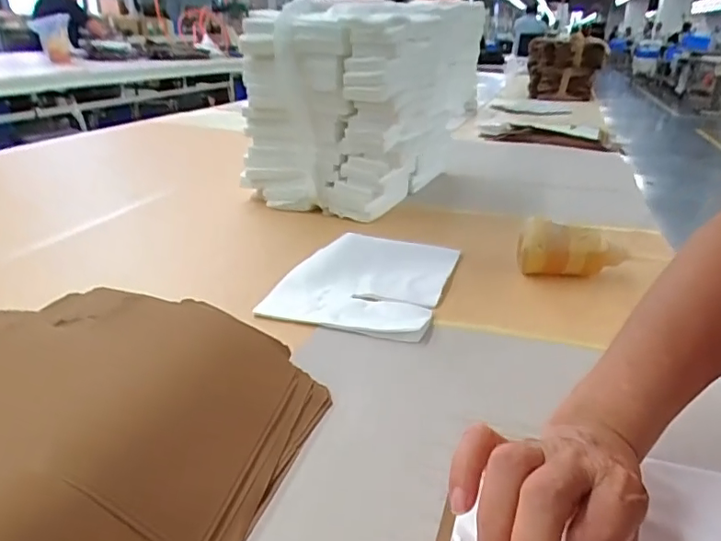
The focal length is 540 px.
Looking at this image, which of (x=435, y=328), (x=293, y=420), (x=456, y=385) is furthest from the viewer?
(x=435, y=328)

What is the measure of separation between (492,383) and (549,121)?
1.500 metres

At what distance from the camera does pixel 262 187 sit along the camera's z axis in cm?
86.8

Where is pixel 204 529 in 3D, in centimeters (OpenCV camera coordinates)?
(-8.9, 14.8, 30.7)

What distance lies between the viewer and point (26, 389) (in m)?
0.345

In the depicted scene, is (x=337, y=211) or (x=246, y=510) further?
(x=337, y=211)

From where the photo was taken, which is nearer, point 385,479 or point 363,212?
point 385,479

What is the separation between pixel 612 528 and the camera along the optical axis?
20.9 cm

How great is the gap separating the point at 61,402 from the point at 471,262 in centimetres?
46.4

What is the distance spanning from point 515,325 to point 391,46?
387 millimetres

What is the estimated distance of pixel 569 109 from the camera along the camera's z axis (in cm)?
185.1

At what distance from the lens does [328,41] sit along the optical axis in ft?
2.340

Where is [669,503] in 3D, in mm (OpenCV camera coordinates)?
(194, 146, 326)

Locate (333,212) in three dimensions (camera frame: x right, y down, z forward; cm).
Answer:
(-4.0, -8.6, 82.4)

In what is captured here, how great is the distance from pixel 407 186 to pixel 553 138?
1.840 ft

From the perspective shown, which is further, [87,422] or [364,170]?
[364,170]

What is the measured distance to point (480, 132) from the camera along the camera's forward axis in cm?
142.1

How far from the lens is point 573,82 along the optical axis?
2.134m

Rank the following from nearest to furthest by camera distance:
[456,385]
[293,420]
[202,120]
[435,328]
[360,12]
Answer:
[293,420]
[456,385]
[435,328]
[360,12]
[202,120]

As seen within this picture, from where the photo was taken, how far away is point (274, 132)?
0.815 metres

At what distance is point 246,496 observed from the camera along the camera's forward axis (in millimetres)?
335

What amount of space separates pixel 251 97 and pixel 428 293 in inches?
16.12

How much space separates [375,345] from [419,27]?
49.8 cm
